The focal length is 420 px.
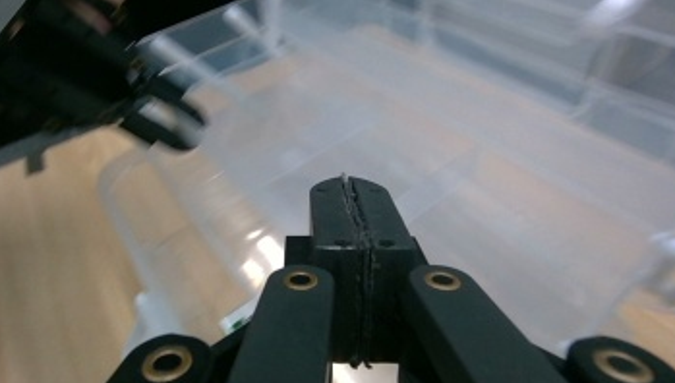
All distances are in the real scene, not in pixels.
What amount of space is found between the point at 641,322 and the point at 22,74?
42.1cm

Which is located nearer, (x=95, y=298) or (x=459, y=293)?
(x=459, y=293)

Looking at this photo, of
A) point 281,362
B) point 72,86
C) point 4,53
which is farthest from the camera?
point 72,86

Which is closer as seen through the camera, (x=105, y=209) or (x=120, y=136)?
(x=105, y=209)

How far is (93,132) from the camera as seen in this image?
0.516 metres

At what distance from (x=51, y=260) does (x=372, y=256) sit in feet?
1.330

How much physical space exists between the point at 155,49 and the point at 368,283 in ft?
0.882

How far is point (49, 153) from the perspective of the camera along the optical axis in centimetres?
49.0

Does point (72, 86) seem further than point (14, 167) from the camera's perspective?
No

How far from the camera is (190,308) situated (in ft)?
1.112

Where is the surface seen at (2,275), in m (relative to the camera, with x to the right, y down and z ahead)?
(-0.307, 0.077, 0.364)

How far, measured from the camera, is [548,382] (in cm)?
5.3

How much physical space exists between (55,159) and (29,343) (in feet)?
0.811

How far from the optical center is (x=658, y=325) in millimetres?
326

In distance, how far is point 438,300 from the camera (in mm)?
69

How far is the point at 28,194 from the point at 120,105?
0.335 metres

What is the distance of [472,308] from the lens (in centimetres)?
6.7

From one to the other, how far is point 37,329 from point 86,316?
38mm

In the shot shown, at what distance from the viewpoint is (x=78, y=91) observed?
189 millimetres

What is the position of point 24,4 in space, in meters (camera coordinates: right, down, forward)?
(-0.126, -0.075, 0.158)

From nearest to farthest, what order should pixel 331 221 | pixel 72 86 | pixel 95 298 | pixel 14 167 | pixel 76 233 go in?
pixel 331 221 → pixel 72 86 → pixel 95 298 → pixel 76 233 → pixel 14 167

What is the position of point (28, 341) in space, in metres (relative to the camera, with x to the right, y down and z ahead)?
(-0.248, 0.120, 0.319)

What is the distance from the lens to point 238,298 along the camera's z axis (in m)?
0.344
